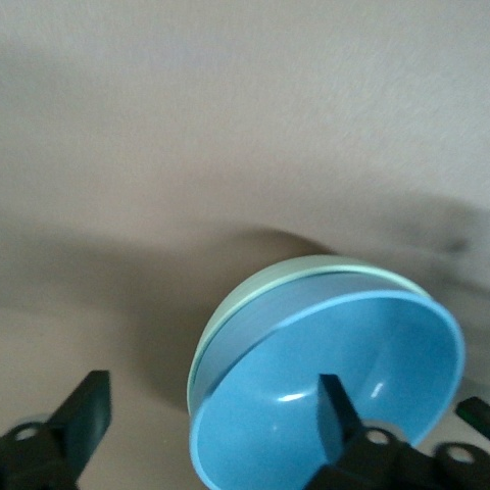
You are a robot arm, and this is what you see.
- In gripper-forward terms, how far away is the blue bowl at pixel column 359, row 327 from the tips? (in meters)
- Approximately 0.060 meters.
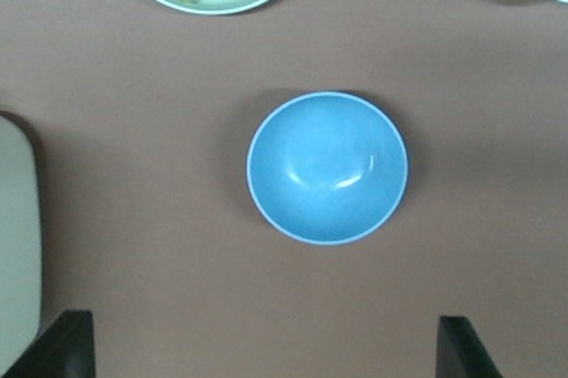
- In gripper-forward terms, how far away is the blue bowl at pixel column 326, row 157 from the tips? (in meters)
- Approximately 0.378 meters.
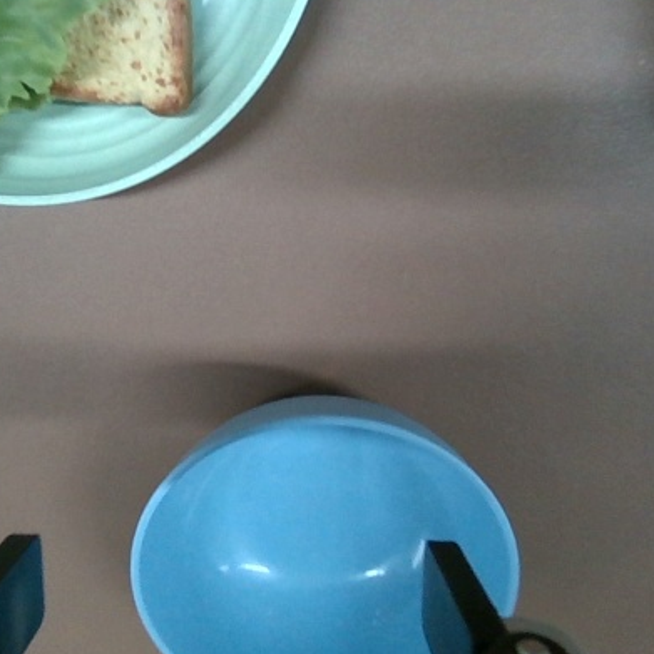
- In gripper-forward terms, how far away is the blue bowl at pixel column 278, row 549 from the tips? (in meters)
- Approximately 0.111 meters.
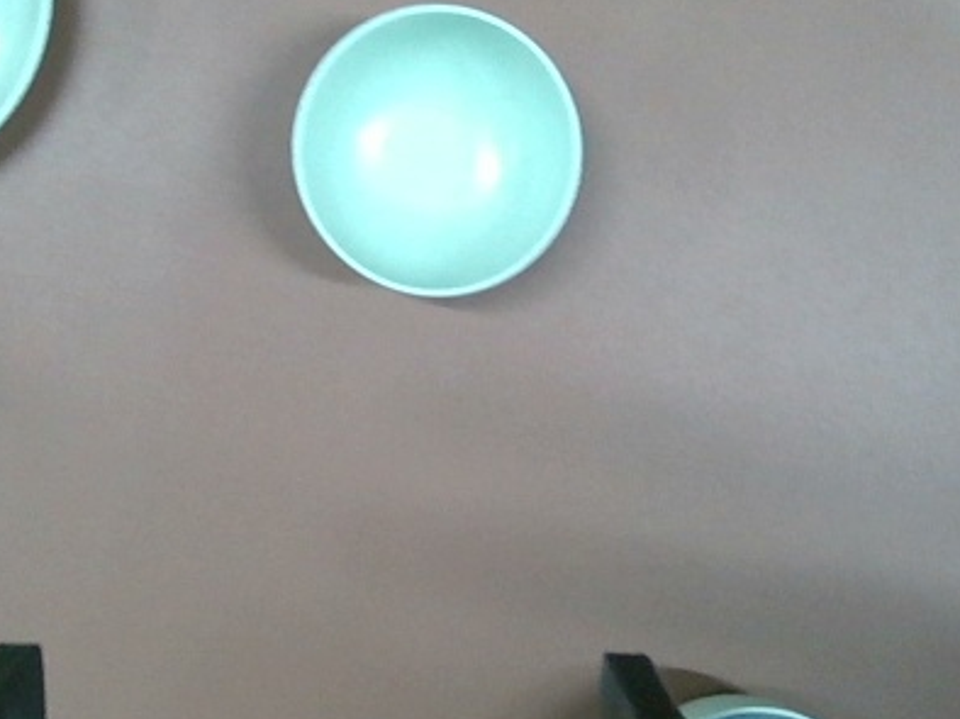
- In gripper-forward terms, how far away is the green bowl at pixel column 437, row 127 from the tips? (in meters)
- Approximately 0.334 meters.
